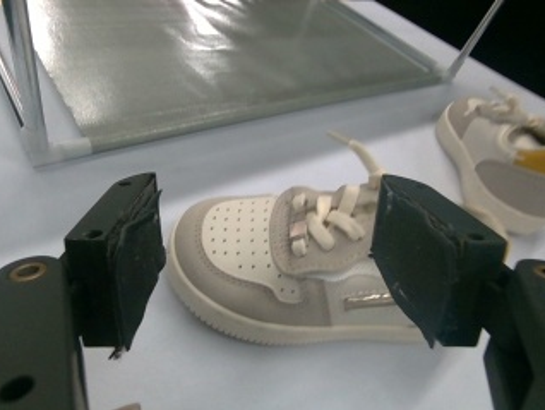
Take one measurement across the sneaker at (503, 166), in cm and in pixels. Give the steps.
True span ≈ 8.7 cm
Edges: (490, 212), (521, 111)
Span in pixels = √((521 - 490)² + (212 - 111)²) = 106 px
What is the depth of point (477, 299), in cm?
7.6
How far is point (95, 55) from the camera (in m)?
0.311
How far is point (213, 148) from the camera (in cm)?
27.0
